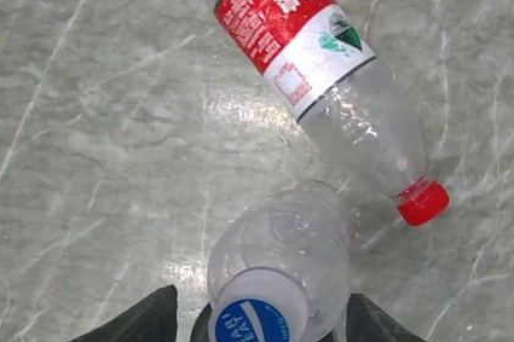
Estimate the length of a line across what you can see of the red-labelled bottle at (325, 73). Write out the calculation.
Actual span ≈ 6.0 cm
Edges: (285, 105), (366, 42)
Span in the image = sqrt((366 - 285)^2 + (105 - 42)^2) = 103 px
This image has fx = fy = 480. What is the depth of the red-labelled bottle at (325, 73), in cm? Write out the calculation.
Depth = focal length * actual span / span in the image = 480 * 6.0 / 103 = 28.0 cm
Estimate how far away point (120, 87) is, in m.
0.353
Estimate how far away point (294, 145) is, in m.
0.346
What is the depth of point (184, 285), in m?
0.379
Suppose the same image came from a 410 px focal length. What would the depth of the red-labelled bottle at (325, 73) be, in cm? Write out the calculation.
Depth = focal length * actual span / span in the image = 410 * 6.0 / 103 = 23.9 cm
